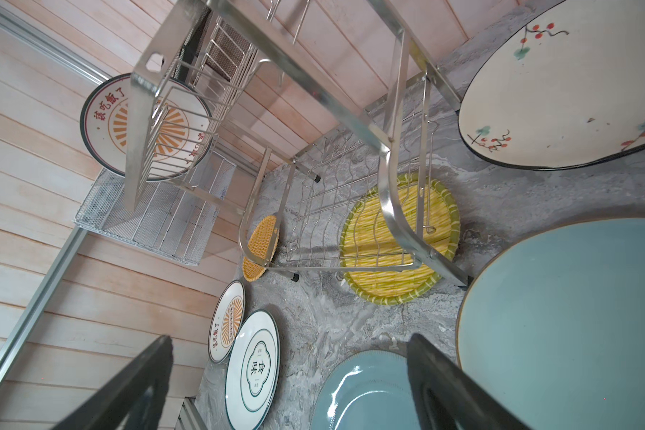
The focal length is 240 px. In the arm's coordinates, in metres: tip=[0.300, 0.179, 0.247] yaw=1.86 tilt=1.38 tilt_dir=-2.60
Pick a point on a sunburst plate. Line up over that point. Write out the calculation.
Sunburst plate: pixel (110, 123)
Going straight down, the gripper lands at: (514, 409)
Error right in the picture ~ -0.211 m
Error up in the picture ~ 0.317 m
Picture right, in the arm's axes = (cos(yaw), sin(yaw)) = (cos(1.86), sin(1.86)) = (-0.285, 0.958)
Picture up, in the arm's axes = (-sin(yaw), cos(yaw)) = (-0.958, -0.285)
Move = error right * picture right + error up * picture up = -0.211 * (-0.285, 0.958) + 0.317 * (-0.958, -0.285) = (-0.244, -0.292) m
Target = tip + move = (0.300, 0.179) + (-0.244, -0.292) = (0.056, -0.113) m
Length of the move = sqrt((-0.244)**2 + (-0.292)**2) = 0.381 m
Already lined up (within 0.02 m)? 0.381 >= 0.02, so no
